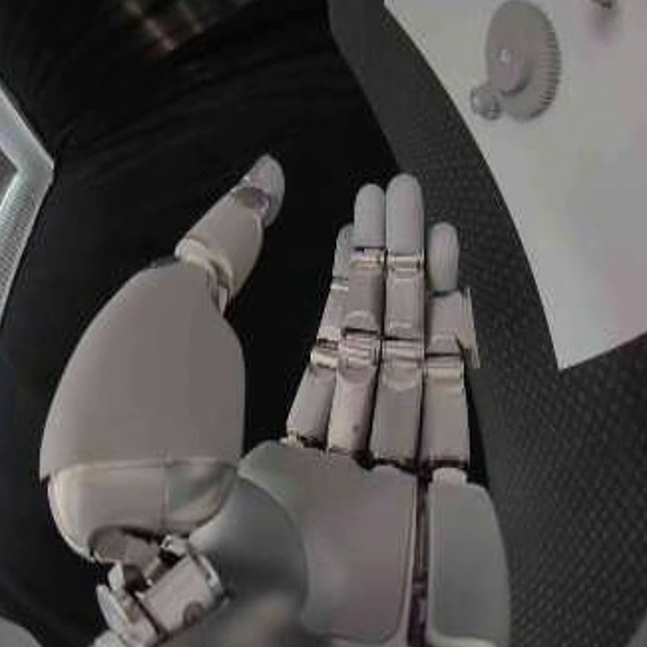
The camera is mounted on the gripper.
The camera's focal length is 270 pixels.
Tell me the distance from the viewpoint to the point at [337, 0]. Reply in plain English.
Estimated at 0.422 m.

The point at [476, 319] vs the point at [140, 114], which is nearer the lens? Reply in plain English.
Closer: the point at [476, 319]

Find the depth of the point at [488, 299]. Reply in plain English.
Estimated at 0.240 m.

